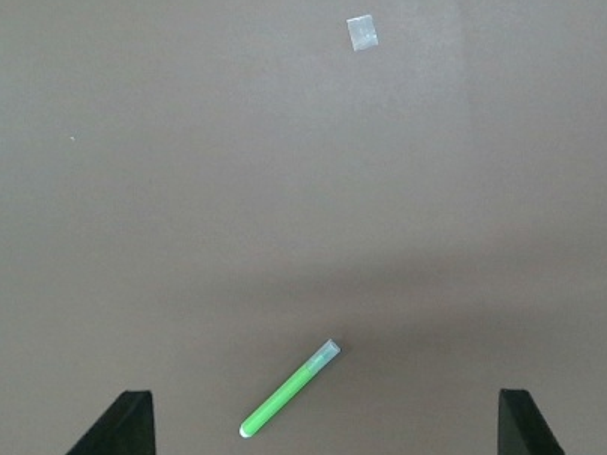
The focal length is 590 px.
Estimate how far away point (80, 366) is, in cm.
59.1
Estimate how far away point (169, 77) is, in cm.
56.1
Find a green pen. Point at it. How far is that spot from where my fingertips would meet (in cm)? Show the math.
Where the fingertips would meet: at (328, 402), depth ≈ 16.4 cm
Green pen: at (327, 351), depth ≈ 56.9 cm
Ahead = object depth - fingertip depth = 56.9 - 16.4 = 40.5 cm
Right of the fingertips ≈ -2.6 cm
Down from the fingertips ≈ 10.4 cm
Straight-line distance = sqrt(ahead^2 + right^2 + down^2) = sqrt(40.5^2 + (-2.6)^2 + 10.4^2) = 41.9 cm
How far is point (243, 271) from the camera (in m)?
0.574
